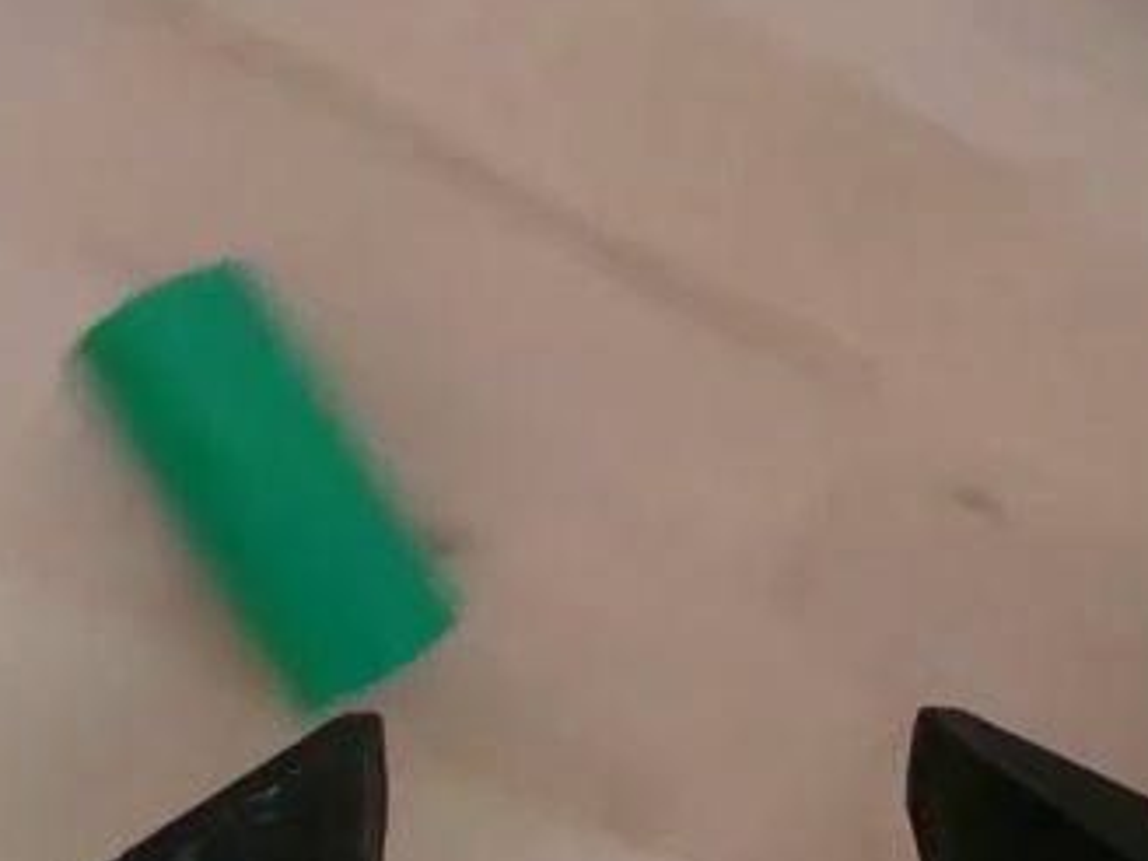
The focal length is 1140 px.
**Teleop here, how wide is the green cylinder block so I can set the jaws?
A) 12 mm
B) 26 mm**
B

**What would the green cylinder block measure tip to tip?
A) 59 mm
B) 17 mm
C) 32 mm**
A

